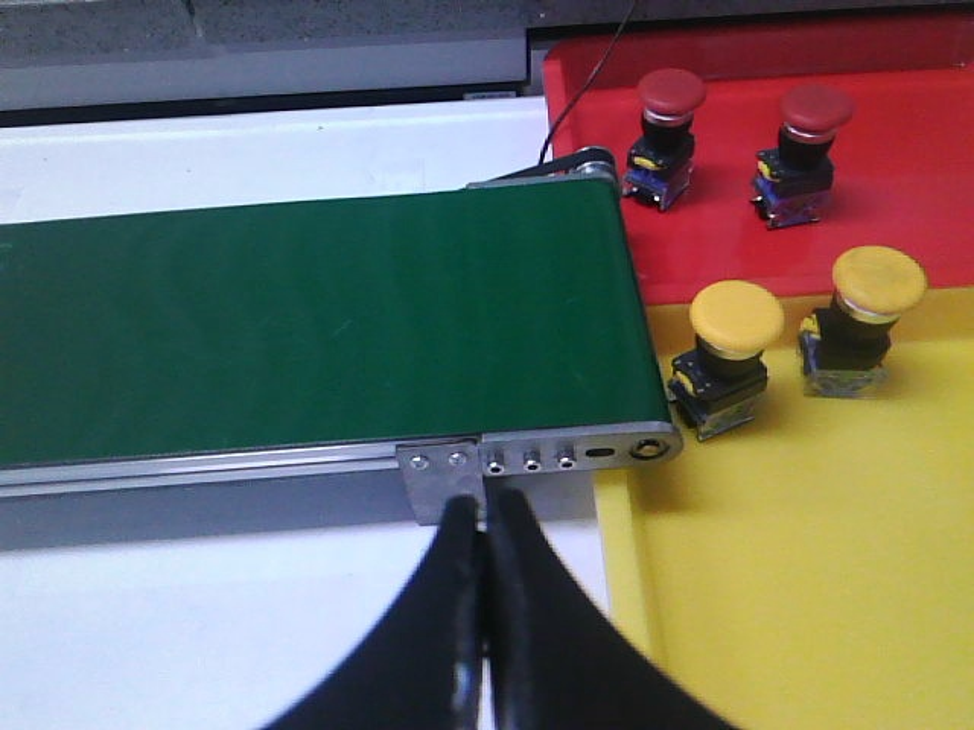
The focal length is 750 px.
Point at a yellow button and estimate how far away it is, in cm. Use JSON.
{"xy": [735, 315], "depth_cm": 31.4}
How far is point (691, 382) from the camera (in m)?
0.34
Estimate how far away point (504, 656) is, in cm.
8.4
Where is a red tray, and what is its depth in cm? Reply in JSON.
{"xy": [904, 151], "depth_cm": 48.7}
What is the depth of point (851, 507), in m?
0.34
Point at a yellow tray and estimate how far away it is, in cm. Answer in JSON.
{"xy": [789, 563], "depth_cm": 32.5}
